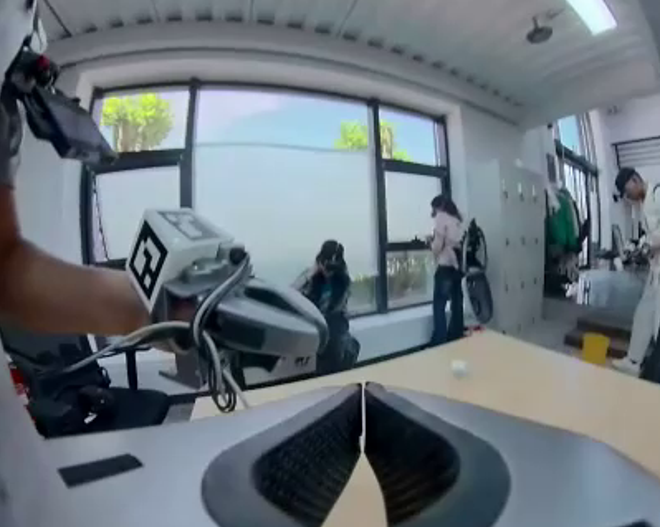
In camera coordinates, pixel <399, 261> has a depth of 253.9 cm.
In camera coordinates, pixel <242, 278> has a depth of 23.8 cm.
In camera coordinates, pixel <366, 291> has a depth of 249.4 cm.
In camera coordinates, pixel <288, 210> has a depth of 222.1 cm.
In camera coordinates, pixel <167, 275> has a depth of 19.7 cm.
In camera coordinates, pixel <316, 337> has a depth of 18.8 cm.
